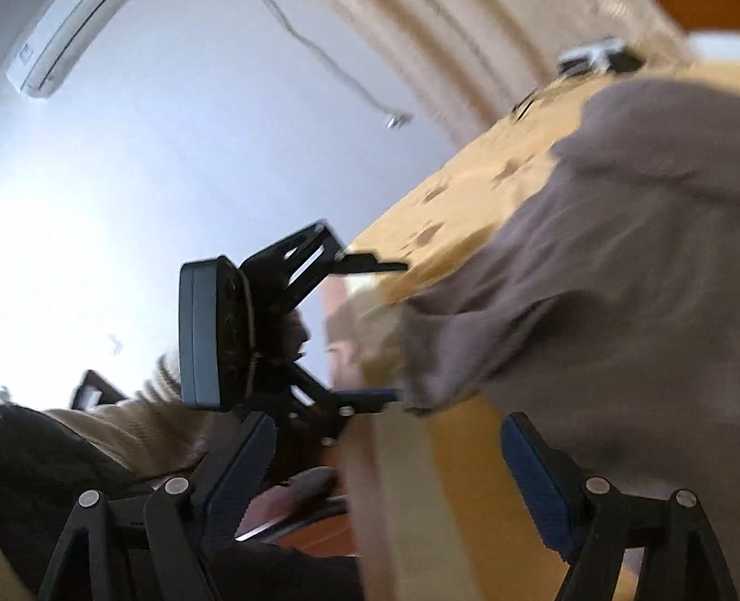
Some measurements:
est. distance the spot at pixel (198,227) to the spot at pixel (108,291) (centimetres) = 57.8
lens-to-spot at pixel (311,421) distance (centimetres) = 23.2
which nearer the spot at pixel (260,94) vs the spot at pixel (156,336) = spot at pixel (260,94)
the spot at pixel (297,435) distance from the spot at pixel (290,92) (centimetres) = 115.3
